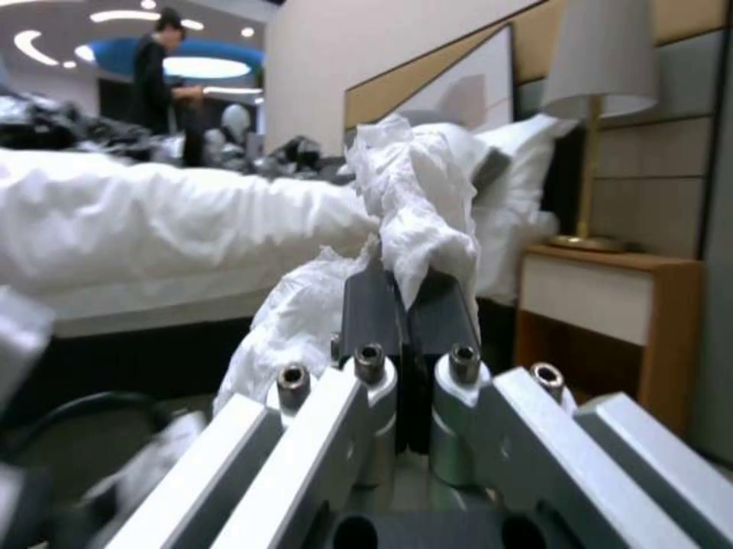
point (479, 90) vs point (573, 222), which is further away point (479, 90)
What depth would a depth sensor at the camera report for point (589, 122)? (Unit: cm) 115.9
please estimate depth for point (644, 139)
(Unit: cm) 115.5
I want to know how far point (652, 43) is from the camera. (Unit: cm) 104.5
